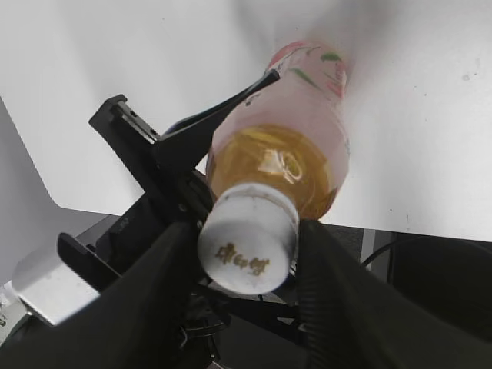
**Question:** Does the bottle at 295,145 fall outside a 99 millimeters radius around the gripper's fingertips? True or false?
**Answer:** False.

**Question:** If the cap at 248,244 were slid to the bottle at 295,145, which way would it move in the image, down or up?
**Answer:** Up.

